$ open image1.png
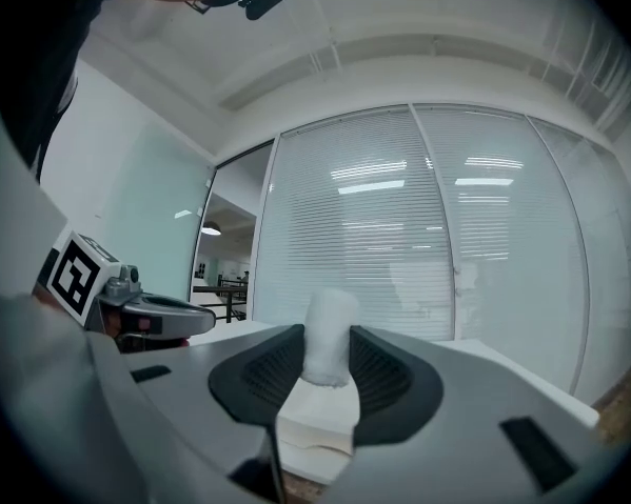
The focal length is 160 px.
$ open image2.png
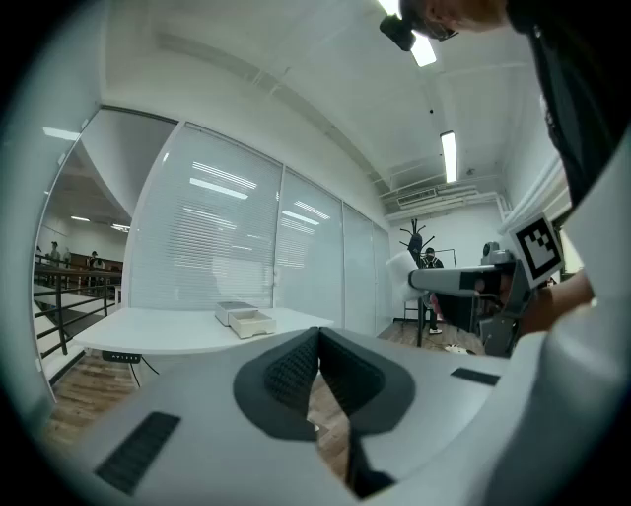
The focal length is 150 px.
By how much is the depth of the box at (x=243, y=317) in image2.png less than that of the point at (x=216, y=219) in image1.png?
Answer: 299.0cm
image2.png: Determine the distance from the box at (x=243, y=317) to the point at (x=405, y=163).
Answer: 378.9cm
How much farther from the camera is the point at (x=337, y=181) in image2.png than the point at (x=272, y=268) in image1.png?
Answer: 133.6cm
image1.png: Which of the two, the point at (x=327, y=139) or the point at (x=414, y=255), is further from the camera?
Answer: the point at (x=327, y=139)
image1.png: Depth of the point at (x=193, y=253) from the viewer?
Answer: 137.2cm
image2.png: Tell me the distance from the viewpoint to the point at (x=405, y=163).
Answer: 264.3cm
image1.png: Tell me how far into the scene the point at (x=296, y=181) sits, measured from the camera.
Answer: 101.8cm
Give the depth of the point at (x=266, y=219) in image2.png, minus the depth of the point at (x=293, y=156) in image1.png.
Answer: 22.7cm
